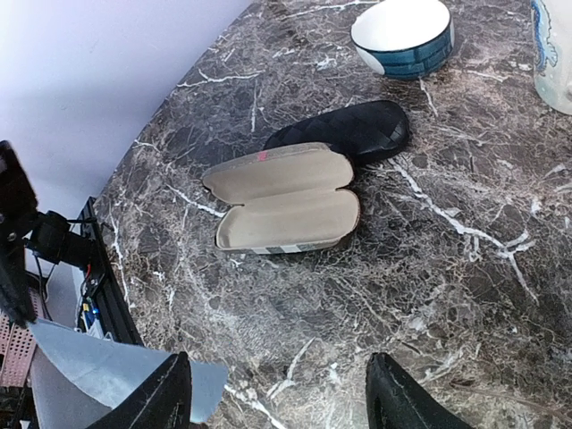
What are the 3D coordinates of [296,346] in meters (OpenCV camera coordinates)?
(0.017, 0.116, 0.255)

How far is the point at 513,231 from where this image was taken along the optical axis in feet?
0.628

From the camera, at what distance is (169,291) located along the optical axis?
1.227 feet

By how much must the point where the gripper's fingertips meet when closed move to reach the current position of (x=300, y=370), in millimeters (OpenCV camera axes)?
(20, 83, 150)

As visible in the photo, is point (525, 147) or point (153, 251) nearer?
point (525, 147)

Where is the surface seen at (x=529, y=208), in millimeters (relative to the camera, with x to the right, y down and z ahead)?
(203, -5, 189)

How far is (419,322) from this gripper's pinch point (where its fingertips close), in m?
0.162

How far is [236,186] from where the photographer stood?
311 mm

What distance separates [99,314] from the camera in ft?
1.486

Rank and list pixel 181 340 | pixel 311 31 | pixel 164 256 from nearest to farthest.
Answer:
1. pixel 181 340
2. pixel 164 256
3. pixel 311 31

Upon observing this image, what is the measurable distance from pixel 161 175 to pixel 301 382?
0.405m

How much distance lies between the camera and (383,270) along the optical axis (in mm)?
242

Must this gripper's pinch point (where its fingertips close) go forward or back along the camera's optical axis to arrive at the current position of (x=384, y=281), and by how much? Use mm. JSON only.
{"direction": "forward", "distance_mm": 144}

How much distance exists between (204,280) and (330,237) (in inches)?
6.66

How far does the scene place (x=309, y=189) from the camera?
0.961 feet

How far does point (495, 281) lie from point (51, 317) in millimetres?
838

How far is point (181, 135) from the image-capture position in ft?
1.713

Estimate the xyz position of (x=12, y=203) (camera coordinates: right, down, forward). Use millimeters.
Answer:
(-183, -8, 157)

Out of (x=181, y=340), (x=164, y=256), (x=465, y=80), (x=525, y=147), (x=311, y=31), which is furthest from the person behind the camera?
(x=311, y=31)

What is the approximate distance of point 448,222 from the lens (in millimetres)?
227

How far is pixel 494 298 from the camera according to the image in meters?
0.183

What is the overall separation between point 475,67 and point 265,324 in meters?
0.351

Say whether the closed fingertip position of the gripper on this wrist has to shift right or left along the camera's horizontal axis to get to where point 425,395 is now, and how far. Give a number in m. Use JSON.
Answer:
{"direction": "right", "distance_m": 0.038}

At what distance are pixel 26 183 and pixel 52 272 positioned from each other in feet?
2.257

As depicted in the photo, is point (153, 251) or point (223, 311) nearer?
point (223, 311)

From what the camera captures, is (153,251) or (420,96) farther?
(153,251)

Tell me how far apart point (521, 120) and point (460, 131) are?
6.5cm
